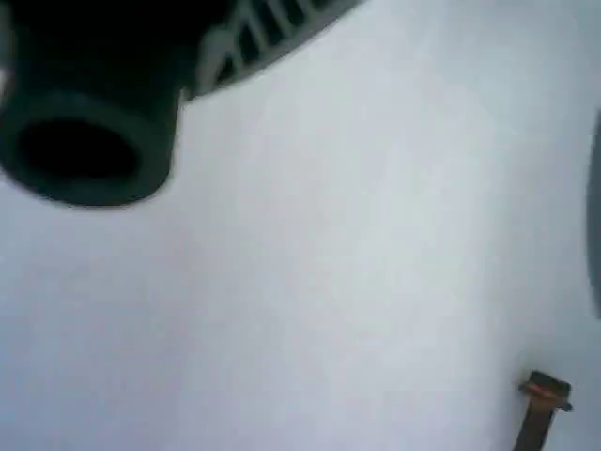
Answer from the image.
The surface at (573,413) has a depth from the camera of 24.6cm.
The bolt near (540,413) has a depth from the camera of 24.8cm.
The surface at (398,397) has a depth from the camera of 27.6cm.
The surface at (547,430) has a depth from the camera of 24.6cm.
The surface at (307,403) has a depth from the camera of 29.2cm.
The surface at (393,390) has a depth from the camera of 27.7cm.
